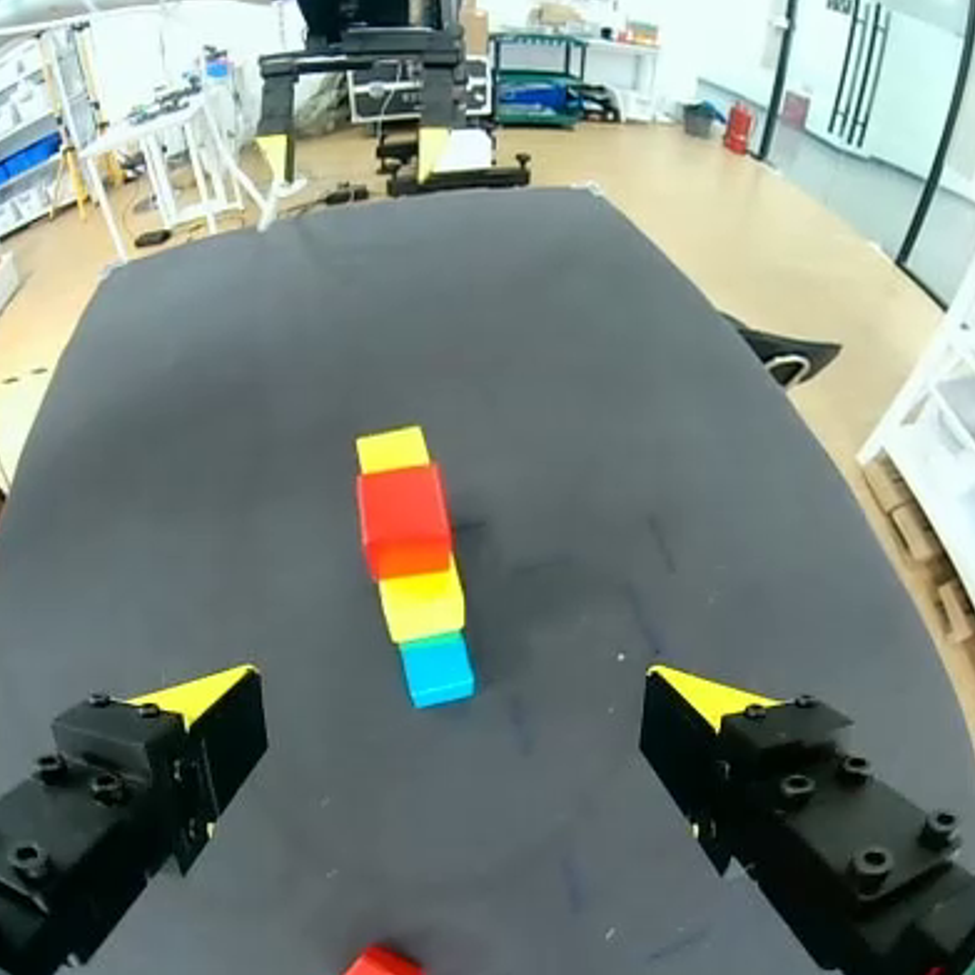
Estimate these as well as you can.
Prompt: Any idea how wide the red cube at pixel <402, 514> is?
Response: 3.0cm

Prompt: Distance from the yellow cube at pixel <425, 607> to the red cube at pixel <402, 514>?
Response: 4.1cm

